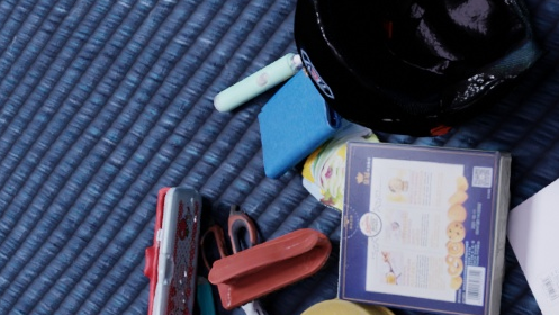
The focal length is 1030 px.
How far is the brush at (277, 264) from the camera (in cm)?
122.1
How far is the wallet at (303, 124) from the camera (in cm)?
122.9
